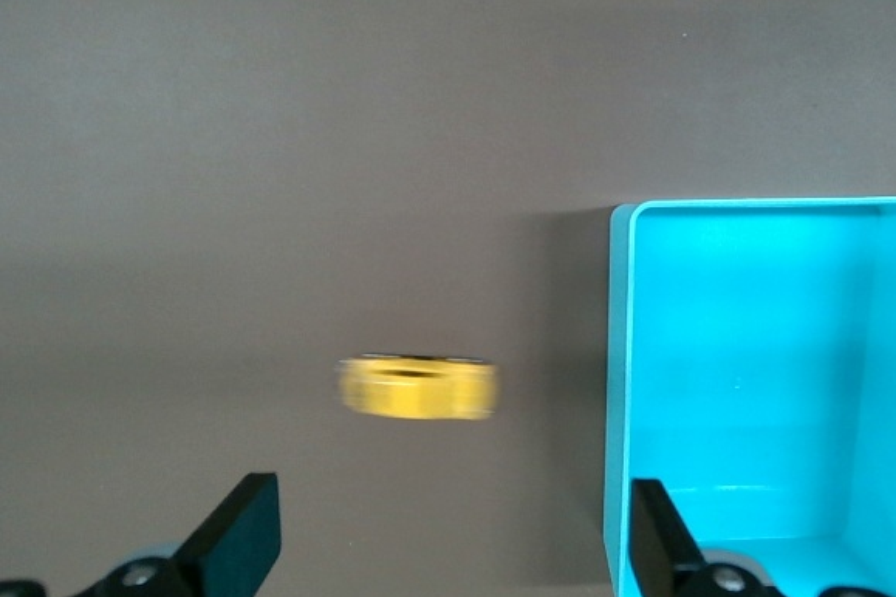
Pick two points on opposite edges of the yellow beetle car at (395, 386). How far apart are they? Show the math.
True size ~ 12.7 cm
Edge pixels: (341, 386), (495, 386)
Size in pixels = 495 - 341 = 154 px
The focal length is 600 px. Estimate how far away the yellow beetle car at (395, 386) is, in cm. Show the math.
Depth = focal length * true size / size in pixels = 600 * 12.7 / 154 = 49.5 cm
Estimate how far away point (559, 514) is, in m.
0.52
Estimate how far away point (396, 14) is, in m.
0.44
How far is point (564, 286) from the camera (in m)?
0.48
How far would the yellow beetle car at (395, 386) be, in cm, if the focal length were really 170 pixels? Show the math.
Depth = focal length * true size / size in pixels = 170 * 12.7 / 154 = 14.0 cm
